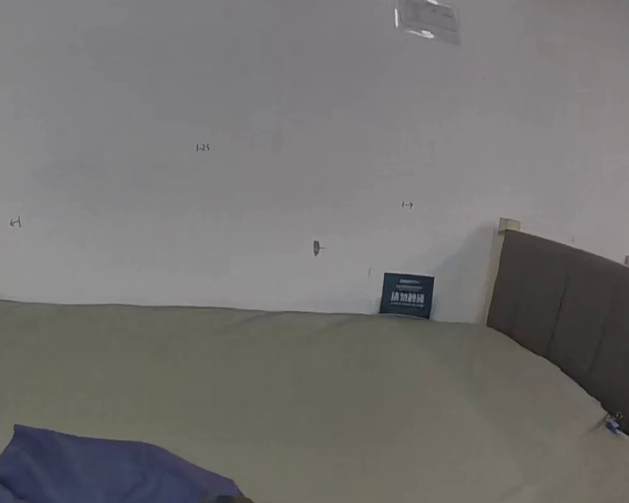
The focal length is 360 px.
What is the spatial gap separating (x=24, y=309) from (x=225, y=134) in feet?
2.635

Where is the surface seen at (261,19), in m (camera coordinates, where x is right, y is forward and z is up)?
(-0.115, 0.971, 0.704)

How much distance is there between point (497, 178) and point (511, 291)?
38.9cm

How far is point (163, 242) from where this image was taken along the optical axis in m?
1.021

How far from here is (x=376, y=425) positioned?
516mm

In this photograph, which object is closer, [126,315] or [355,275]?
[126,315]

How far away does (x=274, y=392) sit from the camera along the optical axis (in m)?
0.581

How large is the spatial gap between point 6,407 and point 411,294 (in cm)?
111.8

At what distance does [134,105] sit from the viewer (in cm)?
94.9

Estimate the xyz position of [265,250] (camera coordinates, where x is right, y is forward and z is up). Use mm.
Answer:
(-142, 1076, 5)

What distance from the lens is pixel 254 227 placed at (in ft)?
3.481

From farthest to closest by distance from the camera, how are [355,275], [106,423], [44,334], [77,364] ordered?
[355,275] → [44,334] → [77,364] → [106,423]

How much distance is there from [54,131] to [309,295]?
3.144 ft

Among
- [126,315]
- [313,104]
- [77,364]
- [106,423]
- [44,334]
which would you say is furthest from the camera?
[313,104]

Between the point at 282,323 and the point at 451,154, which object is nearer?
the point at 282,323

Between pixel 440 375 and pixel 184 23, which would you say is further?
pixel 184 23

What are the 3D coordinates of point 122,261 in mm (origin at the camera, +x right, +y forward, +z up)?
(-577, 1007, -10)

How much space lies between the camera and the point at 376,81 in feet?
3.456

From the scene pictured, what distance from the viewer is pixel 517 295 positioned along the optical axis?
3.192ft

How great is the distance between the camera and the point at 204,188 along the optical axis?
102.0 cm

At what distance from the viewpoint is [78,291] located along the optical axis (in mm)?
993

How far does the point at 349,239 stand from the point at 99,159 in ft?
2.578

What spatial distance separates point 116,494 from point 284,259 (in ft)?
2.758
